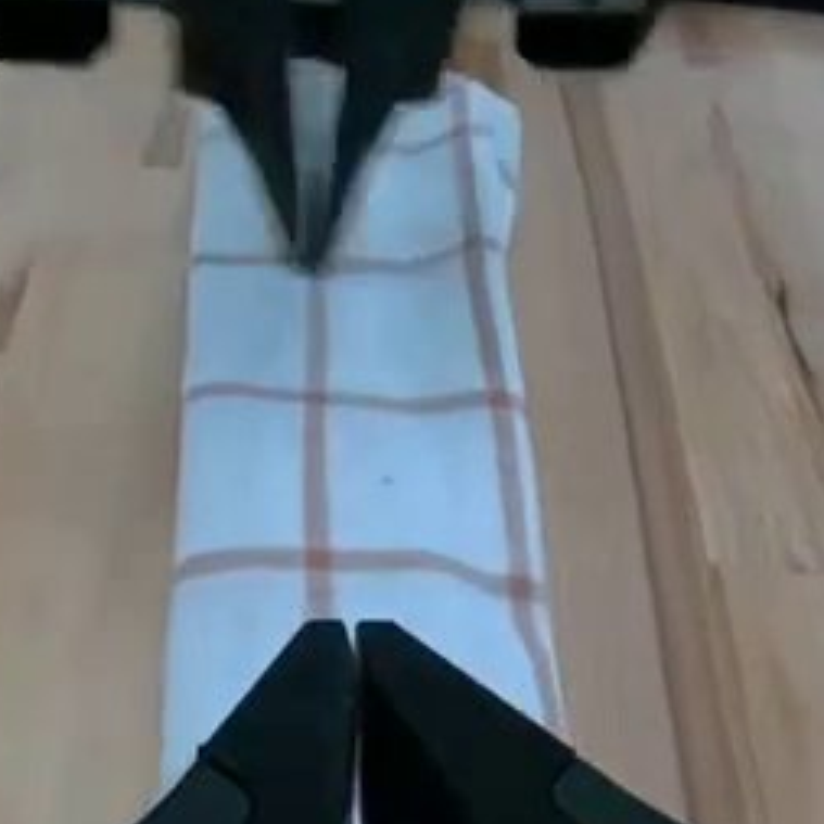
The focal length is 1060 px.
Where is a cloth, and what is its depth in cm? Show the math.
Location: (353, 483)
Edges: (184, 441), (525, 417)
Apparent size = √((525 - 184)² + (441 - 417)²) = 342 px
Actual size ≈ 11.1 cm
Depth = focal length · actual size / apparent size = 1060 · 11.1 / 342 = 34.4 cm
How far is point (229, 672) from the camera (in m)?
0.281
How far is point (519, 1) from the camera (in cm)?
26.8
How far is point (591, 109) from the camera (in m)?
0.459
